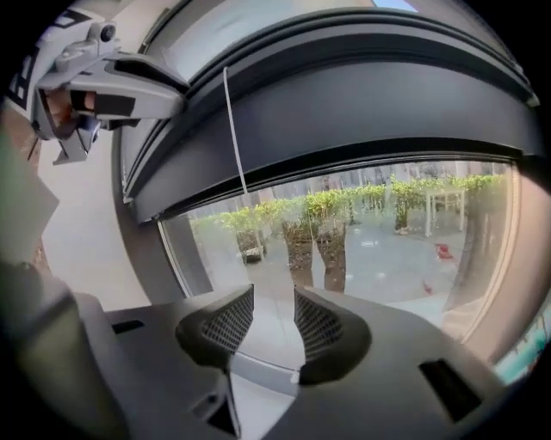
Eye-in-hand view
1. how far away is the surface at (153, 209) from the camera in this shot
Approximately 24.8 centimeters
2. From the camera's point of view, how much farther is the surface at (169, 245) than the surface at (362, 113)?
Approximately 28.4 centimeters
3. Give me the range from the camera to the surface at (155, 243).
Approximately 31.7 centimeters
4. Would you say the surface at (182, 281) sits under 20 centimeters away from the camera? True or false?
False
